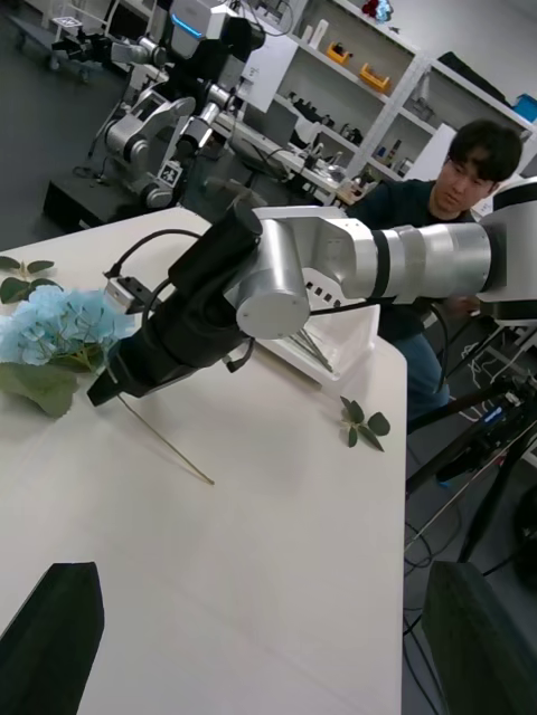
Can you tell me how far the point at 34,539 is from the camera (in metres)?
0.385

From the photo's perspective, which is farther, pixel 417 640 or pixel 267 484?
pixel 417 640

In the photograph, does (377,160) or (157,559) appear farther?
(377,160)

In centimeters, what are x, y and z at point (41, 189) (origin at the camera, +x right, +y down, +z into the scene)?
(-129.1, -97.4, 250.7)

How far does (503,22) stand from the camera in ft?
14.715

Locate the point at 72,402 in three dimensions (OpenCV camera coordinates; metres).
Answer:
(-0.227, 0.053, 0.513)

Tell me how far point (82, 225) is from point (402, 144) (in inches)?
172.40

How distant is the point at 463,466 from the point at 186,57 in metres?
2.051

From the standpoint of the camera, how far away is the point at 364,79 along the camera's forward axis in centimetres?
502.1

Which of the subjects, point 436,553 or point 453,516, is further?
point 453,516

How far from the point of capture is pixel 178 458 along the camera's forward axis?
20.95 inches

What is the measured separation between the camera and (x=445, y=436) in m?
2.789

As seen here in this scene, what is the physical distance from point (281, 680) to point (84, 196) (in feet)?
7.759

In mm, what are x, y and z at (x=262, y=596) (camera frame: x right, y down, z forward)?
(-4, 248, 452)

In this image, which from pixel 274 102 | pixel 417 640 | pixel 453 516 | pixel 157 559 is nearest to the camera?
pixel 157 559

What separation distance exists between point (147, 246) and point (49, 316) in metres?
0.447

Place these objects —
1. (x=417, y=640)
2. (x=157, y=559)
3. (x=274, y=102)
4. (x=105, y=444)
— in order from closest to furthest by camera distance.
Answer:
1. (x=157, y=559)
2. (x=105, y=444)
3. (x=417, y=640)
4. (x=274, y=102)

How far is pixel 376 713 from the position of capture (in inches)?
16.52

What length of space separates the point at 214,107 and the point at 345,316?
156.1 cm

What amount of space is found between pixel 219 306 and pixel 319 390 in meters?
0.446

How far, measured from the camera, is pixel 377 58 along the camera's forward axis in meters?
4.940

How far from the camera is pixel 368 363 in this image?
40.11 inches

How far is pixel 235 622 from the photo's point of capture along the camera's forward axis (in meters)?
0.417
